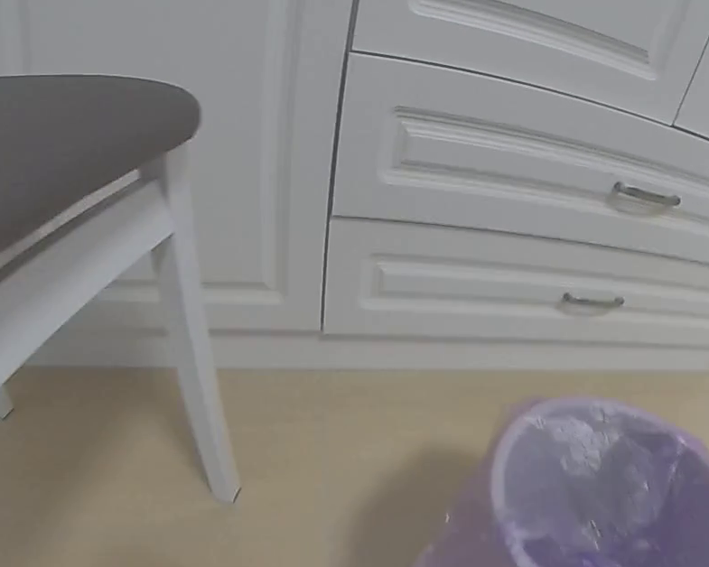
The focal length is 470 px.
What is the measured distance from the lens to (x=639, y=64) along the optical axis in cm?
46.2

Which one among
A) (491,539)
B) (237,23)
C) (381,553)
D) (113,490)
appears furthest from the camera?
(113,490)

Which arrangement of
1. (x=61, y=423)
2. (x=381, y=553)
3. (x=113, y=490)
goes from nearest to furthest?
(x=381, y=553), (x=113, y=490), (x=61, y=423)

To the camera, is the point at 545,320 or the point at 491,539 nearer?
the point at 491,539

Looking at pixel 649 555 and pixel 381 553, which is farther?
pixel 381 553

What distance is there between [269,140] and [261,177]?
4.4cm

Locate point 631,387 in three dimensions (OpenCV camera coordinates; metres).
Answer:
(0.498, 0.178, 0.733)

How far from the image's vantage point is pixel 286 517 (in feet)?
1.682

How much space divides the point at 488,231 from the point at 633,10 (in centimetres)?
31.4

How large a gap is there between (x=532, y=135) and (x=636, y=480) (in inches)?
15.48

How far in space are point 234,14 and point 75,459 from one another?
541mm

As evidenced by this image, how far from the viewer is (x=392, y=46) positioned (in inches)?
18.19

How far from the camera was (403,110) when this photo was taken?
498mm

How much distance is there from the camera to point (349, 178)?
1.768 feet

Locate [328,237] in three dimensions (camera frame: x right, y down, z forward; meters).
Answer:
(-0.032, -0.056, 0.588)

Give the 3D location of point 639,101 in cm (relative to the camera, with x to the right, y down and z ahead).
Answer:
(32.5, -23.3, 48.5)

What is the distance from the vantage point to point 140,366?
27.17 inches

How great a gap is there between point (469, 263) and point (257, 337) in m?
0.310

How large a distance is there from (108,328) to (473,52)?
1.881 feet

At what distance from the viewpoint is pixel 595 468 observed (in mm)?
355

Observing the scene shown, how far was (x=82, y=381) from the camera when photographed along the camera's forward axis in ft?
2.181

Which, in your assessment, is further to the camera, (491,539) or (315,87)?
(315,87)

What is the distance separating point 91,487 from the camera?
525 mm
